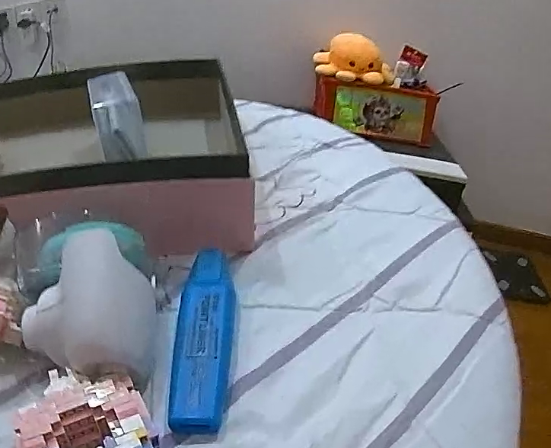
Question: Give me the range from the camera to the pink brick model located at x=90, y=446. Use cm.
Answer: Approx. 13.8 centimetres.

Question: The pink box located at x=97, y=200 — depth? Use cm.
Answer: Approx. 23.4 centimetres.

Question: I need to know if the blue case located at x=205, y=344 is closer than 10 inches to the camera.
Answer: Yes.

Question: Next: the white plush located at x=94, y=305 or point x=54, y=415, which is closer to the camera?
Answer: Point x=54, y=415.

